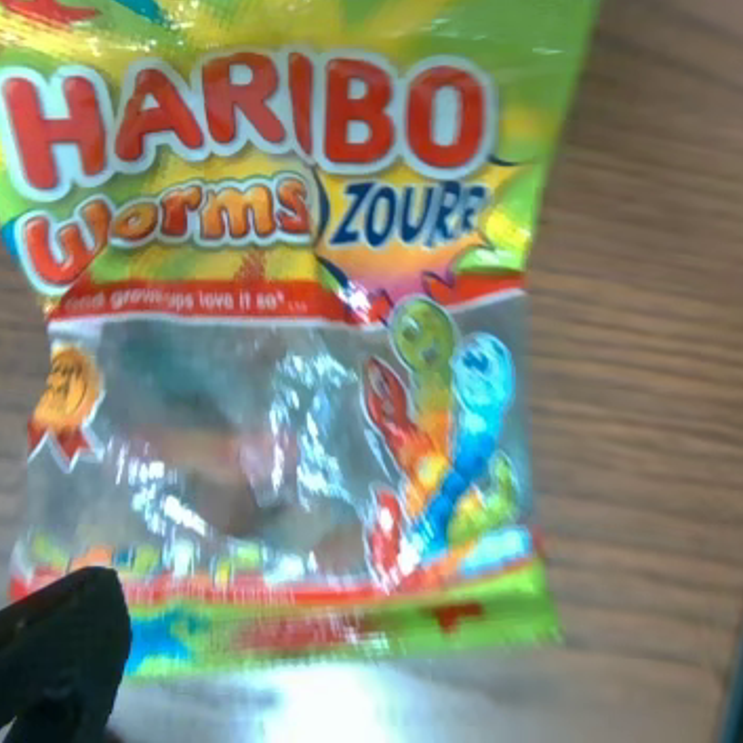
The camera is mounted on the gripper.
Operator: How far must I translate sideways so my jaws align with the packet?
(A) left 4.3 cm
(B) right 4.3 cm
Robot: (A)
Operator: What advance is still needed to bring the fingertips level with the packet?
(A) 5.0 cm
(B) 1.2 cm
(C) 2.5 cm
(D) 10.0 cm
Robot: (D)
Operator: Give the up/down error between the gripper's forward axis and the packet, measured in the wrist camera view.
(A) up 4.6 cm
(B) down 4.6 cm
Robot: (A)
